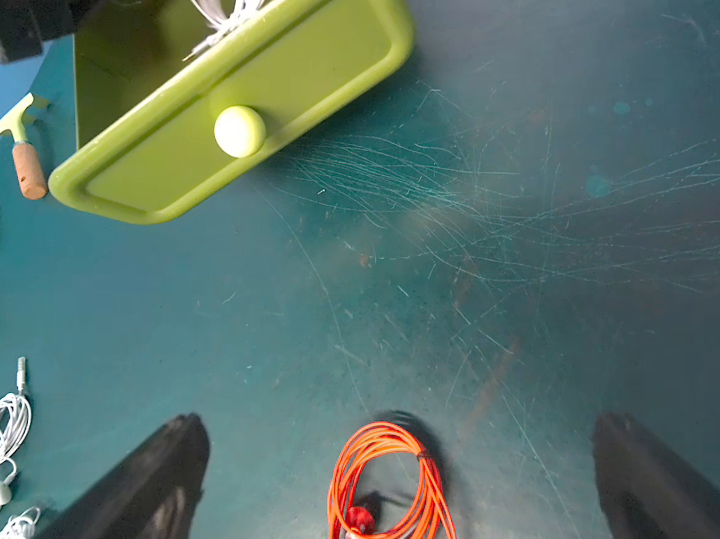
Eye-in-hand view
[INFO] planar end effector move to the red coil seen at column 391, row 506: 0.1 centimetres to the right / 12.9 centimetres down.
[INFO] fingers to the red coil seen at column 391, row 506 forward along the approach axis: 6.2 centimetres.
